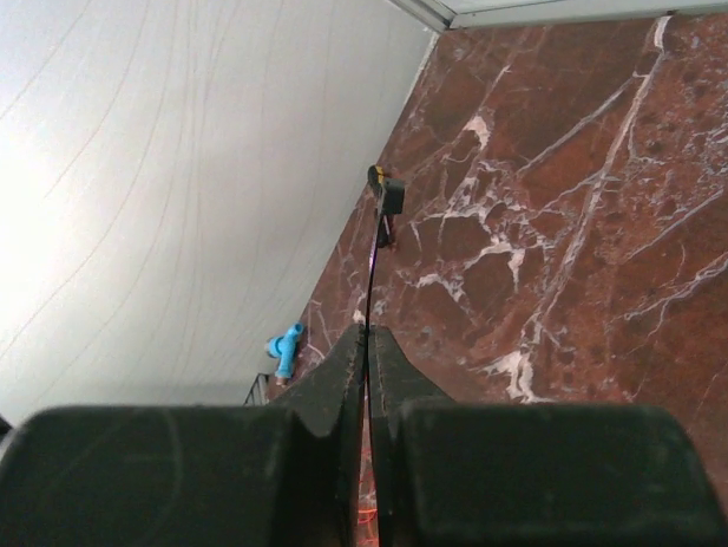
closer to camera: the surface at (671, 41) or the surface at (471, 254)?
a. the surface at (671, 41)
b. the surface at (471, 254)
a
From where this photo was taken, how far away is the surface at (296, 98)?
a. 440 millimeters
b. 1232 millimeters
c. 263 millimeters
d. 736 millimeters
d
Depth ordering question: the surface at (67, 204) in front of the surface at (719, 214) relative to the camera?
a. Yes
b. No
b
